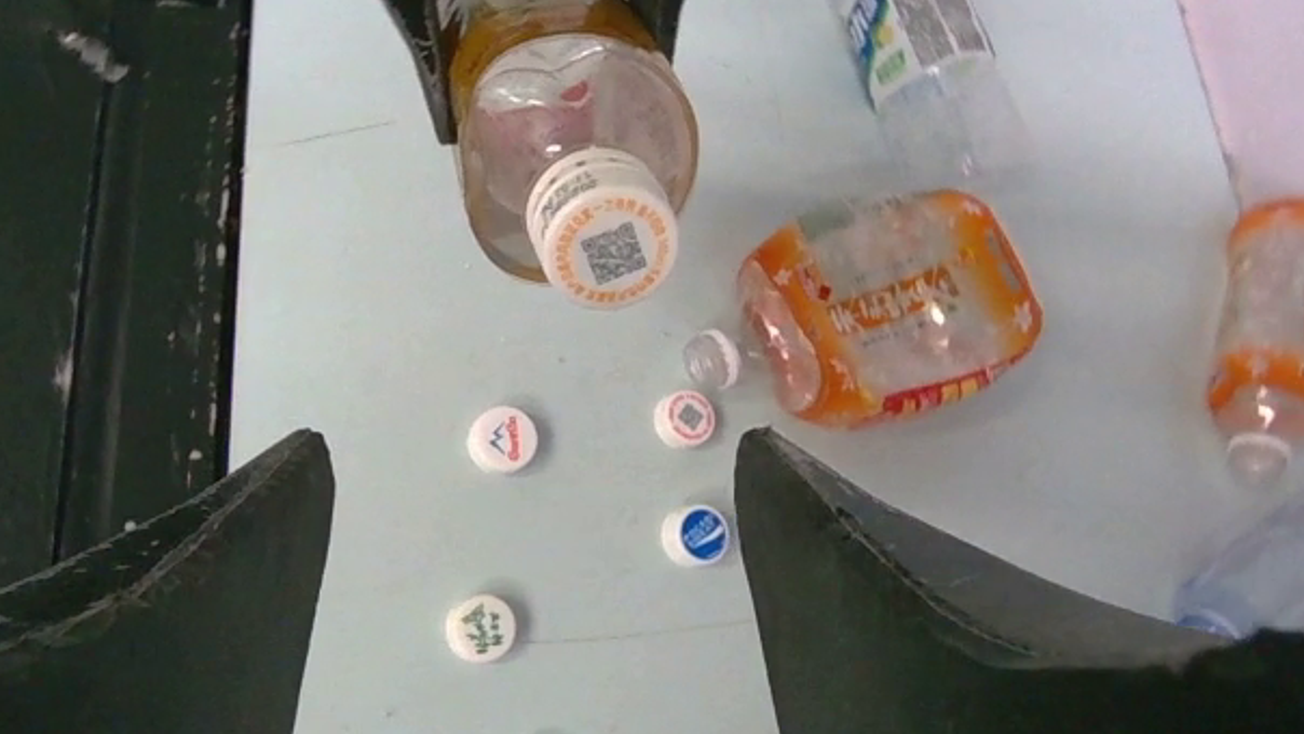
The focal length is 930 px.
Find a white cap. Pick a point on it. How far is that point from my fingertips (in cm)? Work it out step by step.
Where the fingertips would meet: at (530, 446), depth ≈ 14.9 cm
White cap: at (504, 435), depth ≈ 43.8 cm
Forward = object depth - fingertip depth = 43.8 - 14.9 = 28.9 cm
Right of the fingertips ≈ -1.4 cm
Down from the fingertips ≈ 3.0 cm
Distance = sqrt(forward^2 + right^2 + down^2) = sqrt(28.9^2 + (-1.4)^2 + 3.0^2) = 29.1 cm
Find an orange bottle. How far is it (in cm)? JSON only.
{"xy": [1272, 387], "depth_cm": 55.9}
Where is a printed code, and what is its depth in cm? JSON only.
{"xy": [612, 247], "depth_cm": 19.2}
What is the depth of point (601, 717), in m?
0.425
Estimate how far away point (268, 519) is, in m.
0.115
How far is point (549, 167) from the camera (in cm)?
20.2
